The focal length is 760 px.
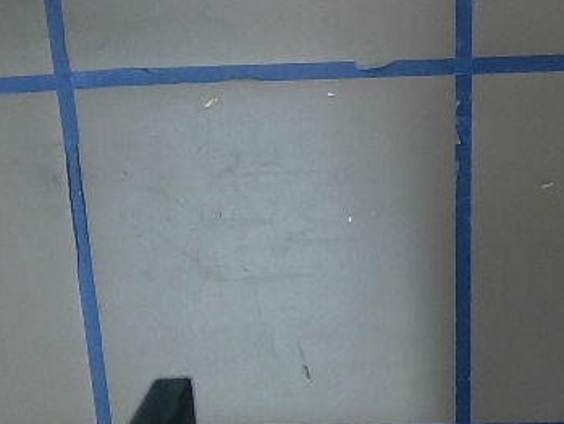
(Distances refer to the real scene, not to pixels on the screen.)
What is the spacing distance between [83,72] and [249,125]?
0.10m

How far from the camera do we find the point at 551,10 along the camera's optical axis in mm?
421

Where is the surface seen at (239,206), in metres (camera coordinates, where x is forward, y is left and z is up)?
(0.474, 0.026, 0.004)

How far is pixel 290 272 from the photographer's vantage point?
481 mm

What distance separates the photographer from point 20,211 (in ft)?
1.62

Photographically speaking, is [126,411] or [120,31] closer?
[120,31]

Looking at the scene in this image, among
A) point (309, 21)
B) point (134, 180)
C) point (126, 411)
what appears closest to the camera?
point (309, 21)

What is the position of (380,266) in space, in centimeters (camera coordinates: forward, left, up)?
(47.2, -6.2, -3.4)

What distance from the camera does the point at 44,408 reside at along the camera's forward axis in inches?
20.68

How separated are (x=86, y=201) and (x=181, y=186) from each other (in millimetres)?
61

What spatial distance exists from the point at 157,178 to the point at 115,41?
0.279 feet

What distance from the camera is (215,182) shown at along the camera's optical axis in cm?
47.2

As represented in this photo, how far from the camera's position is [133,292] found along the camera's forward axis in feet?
1.63

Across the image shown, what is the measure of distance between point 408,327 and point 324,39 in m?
0.19

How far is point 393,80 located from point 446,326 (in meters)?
0.16

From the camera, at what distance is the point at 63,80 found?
1.537ft

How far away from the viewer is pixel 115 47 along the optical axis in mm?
460

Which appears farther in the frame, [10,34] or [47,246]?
[47,246]

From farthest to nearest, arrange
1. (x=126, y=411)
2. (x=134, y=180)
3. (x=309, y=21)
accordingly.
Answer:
(x=126, y=411) > (x=134, y=180) > (x=309, y=21)

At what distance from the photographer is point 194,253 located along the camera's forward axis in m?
0.48

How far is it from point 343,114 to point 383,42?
0.05 m

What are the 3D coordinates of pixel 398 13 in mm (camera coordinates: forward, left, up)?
(433, -67, 115)

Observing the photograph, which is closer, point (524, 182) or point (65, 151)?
point (524, 182)
